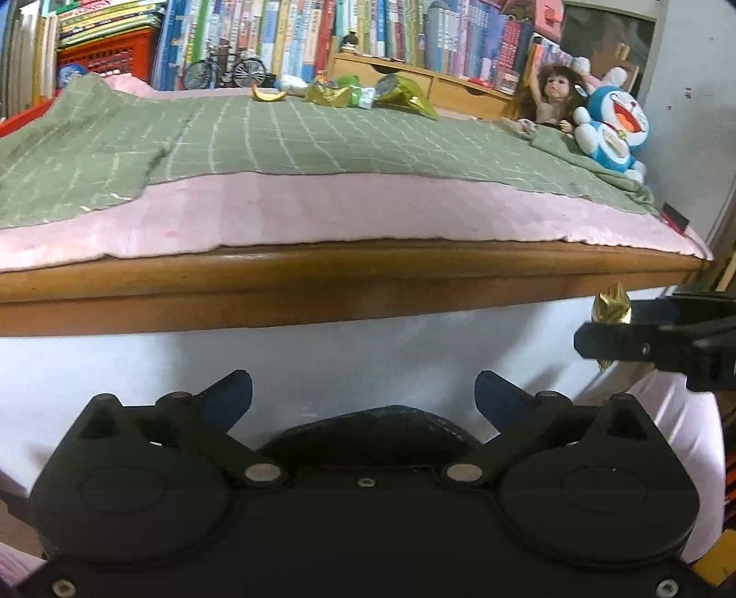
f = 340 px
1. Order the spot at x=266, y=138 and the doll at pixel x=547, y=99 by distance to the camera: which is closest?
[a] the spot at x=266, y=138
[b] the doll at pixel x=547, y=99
a
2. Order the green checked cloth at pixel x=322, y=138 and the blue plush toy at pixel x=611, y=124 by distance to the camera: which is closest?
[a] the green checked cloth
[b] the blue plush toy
a
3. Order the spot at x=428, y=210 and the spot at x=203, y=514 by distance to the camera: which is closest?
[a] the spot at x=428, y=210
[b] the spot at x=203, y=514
b
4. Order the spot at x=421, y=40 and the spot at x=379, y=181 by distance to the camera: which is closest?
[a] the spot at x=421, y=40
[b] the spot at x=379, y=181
b
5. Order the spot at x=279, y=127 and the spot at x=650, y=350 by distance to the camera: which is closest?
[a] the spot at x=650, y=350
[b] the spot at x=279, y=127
a
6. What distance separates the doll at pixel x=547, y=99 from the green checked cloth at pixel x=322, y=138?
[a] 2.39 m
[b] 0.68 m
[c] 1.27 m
b
